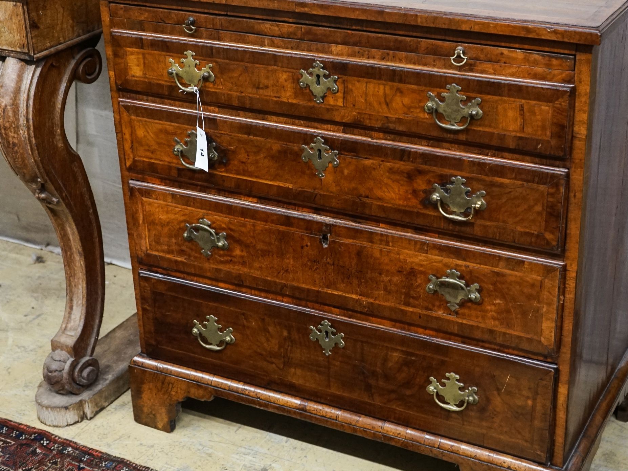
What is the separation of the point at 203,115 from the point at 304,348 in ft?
1.53

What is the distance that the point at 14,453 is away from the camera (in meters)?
2.05

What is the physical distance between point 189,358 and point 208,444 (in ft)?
0.62

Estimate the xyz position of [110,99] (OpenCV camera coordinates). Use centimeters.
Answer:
(-48, -32, 244)

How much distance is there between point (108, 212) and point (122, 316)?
1.09ft

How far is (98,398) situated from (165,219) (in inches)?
19.5

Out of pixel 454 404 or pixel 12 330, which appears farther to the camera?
pixel 12 330

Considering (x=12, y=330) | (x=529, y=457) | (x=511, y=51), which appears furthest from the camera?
(x=12, y=330)

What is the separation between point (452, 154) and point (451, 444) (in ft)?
1.79

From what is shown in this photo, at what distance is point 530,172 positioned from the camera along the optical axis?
1.54m

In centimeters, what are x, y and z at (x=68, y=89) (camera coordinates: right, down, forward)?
(-46, -27, 193)

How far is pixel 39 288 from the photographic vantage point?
270 cm

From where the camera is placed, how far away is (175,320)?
2.01 meters

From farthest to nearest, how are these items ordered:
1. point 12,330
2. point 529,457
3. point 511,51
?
point 12,330 → point 529,457 → point 511,51

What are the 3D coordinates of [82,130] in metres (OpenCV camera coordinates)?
(-0.60, -0.27, 2.67)

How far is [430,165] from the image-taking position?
1.61 m

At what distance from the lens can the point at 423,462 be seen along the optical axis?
79.1 inches

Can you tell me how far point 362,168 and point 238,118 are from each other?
0.24 m

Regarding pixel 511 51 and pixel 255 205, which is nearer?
pixel 511 51

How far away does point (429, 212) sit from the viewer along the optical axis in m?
1.65

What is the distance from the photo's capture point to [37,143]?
190cm

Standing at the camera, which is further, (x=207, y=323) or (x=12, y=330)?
(x=12, y=330)

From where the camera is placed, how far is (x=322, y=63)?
64.0 inches
